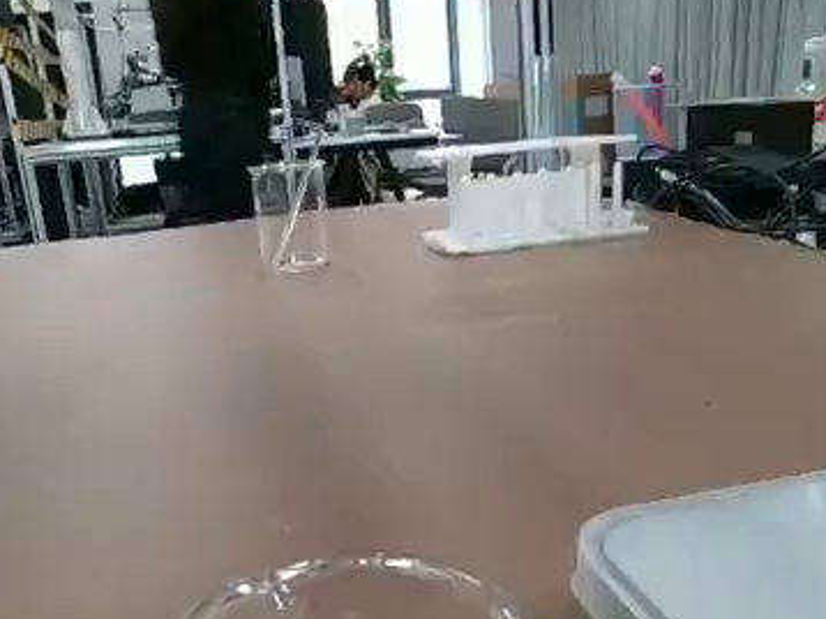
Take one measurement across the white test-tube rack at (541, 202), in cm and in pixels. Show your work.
Actual size ≈ 18.7 cm
Edges: (447, 199), (622, 184)
Size in the image = √((622 - 447)² + (199 - 184)²) = 176 px
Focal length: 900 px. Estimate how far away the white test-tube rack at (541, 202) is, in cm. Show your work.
Distance from the camera = focal length × actual size / size in the image = 900 × 18.7 / 176 = 95.6 cm
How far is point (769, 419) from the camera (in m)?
0.418
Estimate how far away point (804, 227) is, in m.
0.863
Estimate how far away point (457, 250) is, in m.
0.878
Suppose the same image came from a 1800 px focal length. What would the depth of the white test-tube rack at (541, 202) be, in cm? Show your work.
Distance from the camera = focal length × actual size / size in the image = 1800 × 18.7 / 176 = 191.2 cm
